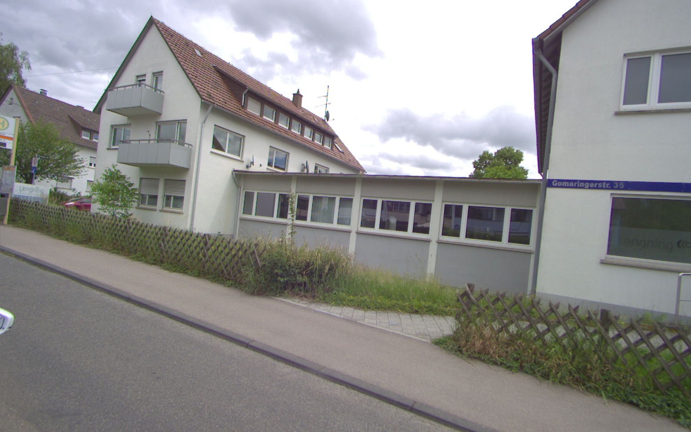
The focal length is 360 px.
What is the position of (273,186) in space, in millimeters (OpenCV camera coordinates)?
(-3812, -1973, 18472)

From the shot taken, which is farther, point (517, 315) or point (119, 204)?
point (119, 204)

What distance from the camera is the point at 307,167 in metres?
24.2

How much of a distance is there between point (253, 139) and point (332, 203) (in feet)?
22.0

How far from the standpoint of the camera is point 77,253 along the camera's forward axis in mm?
8244

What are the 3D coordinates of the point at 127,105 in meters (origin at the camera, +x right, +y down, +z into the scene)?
(-11.12, -5.88, 18.03)

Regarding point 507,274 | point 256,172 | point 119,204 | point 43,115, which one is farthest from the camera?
point 43,115

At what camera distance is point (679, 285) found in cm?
761

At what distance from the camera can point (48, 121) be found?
3942cm

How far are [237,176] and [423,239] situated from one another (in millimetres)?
10915

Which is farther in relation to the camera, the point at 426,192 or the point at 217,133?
the point at 217,133

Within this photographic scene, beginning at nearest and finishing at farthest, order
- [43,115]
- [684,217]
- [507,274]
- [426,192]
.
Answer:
[684,217] < [507,274] < [426,192] < [43,115]

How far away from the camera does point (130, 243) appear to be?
8.89 m

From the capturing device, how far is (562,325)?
610cm

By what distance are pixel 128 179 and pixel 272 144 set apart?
812cm

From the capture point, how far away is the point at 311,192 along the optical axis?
56.9ft

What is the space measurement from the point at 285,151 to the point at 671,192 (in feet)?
62.8

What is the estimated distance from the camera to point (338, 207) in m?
16.6

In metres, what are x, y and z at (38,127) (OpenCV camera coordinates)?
(-28.46, -8.72, 32.78)

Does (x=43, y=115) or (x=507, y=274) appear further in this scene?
(x=43, y=115)

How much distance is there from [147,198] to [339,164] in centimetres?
1450

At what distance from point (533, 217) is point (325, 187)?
29.2 ft

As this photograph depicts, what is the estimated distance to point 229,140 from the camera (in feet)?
73.4
